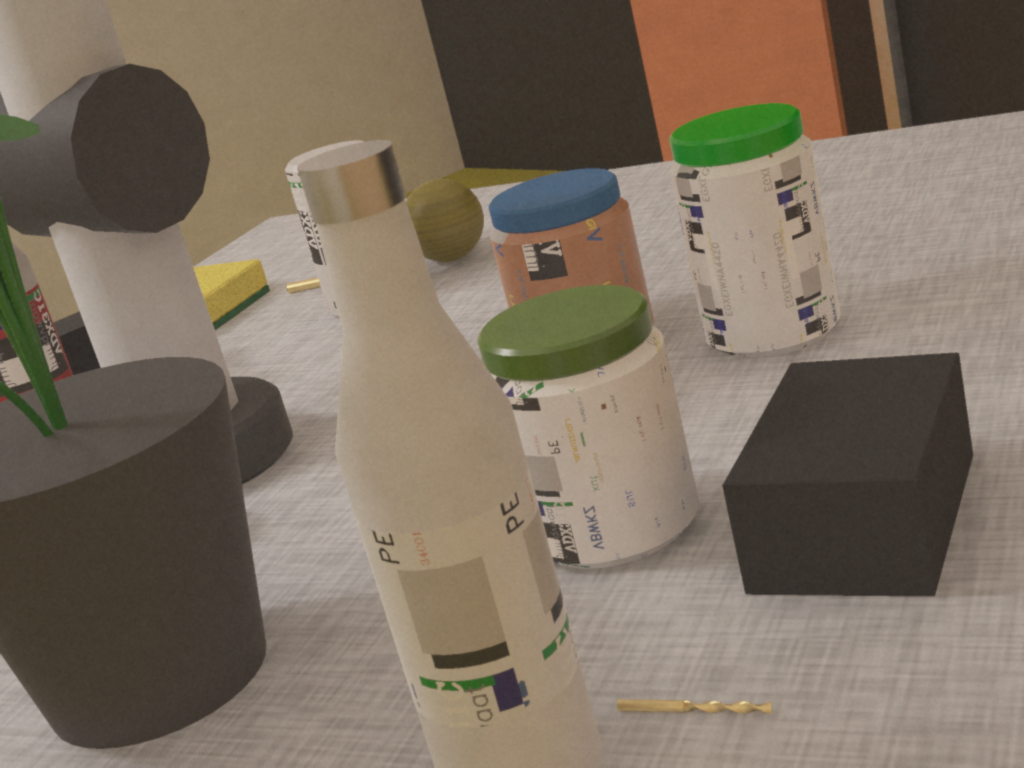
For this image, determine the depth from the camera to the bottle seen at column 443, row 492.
447 mm
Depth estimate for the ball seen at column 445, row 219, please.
1123 mm
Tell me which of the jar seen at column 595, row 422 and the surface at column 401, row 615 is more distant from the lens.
the jar seen at column 595, row 422
